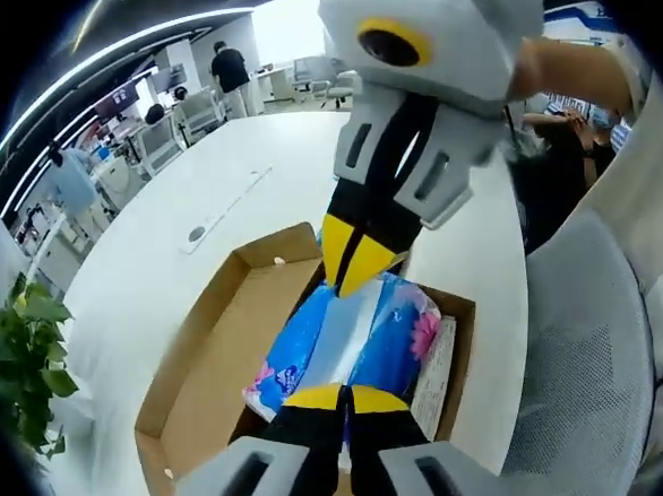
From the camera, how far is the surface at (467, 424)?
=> 17.2 centimeters
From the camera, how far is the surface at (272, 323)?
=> 20.5 centimeters
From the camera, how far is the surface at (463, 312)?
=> 19.1 centimeters
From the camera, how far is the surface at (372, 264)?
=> 12.4 centimeters
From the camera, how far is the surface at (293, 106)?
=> 338.8 centimeters
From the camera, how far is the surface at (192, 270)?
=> 37.1 centimeters
